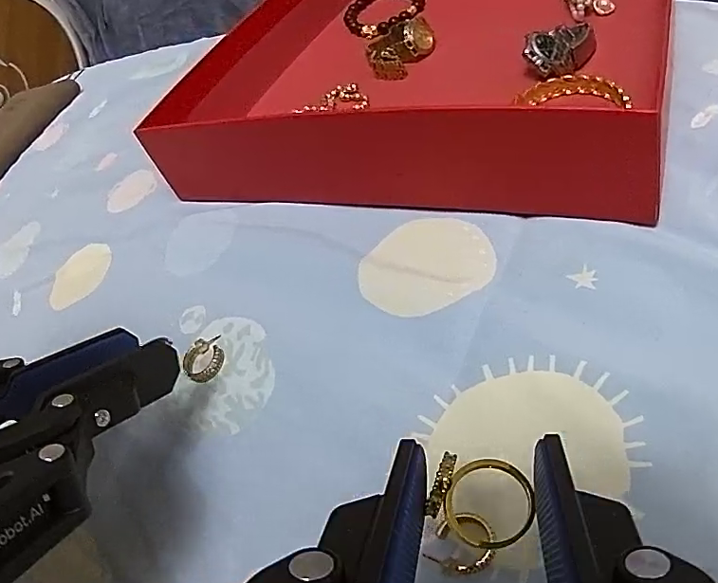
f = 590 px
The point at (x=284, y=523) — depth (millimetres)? 169 mm
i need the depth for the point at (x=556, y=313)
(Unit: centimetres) 18.0 cm
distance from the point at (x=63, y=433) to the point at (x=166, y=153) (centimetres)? 17.4 cm
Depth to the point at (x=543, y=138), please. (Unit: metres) 0.176 m
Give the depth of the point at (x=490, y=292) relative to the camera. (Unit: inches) 7.7 in
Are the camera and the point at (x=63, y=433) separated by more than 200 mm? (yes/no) No
